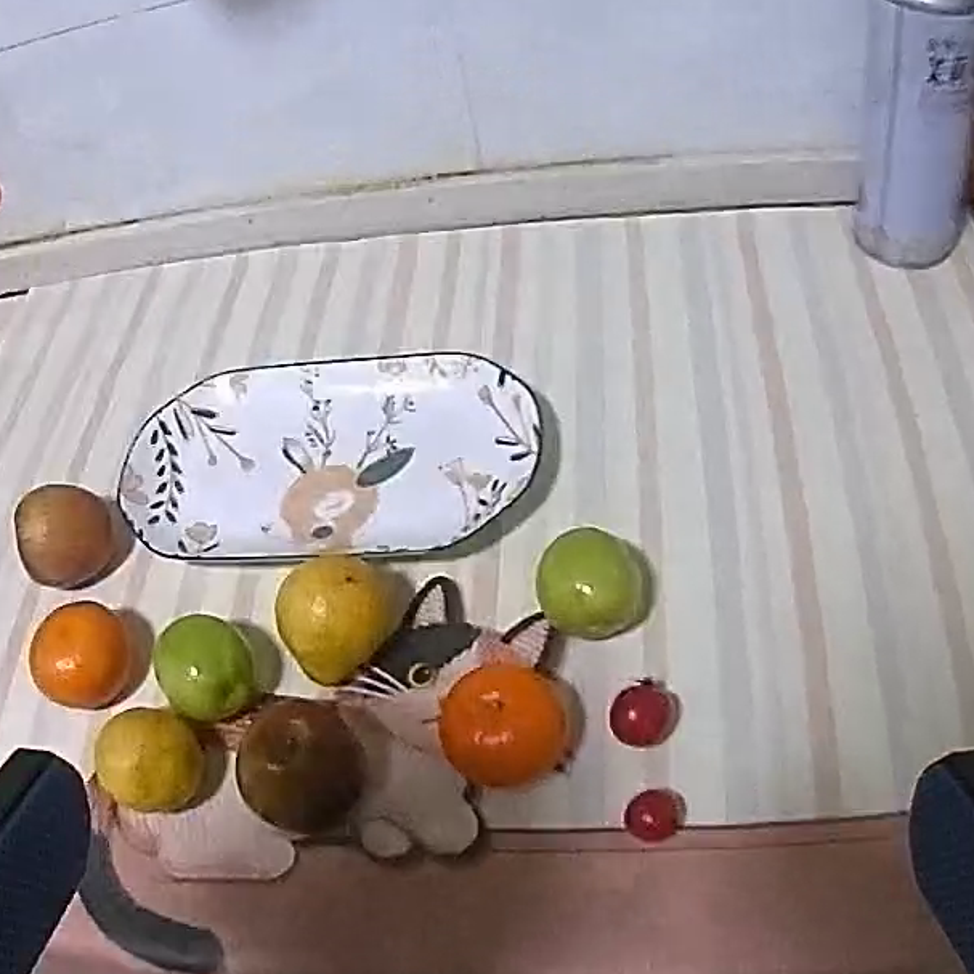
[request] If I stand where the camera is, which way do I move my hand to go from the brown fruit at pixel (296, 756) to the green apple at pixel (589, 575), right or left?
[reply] right
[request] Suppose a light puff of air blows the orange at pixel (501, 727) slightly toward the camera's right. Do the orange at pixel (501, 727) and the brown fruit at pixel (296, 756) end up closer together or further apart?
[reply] further apart
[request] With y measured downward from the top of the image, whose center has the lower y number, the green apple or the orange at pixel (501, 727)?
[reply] the green apple
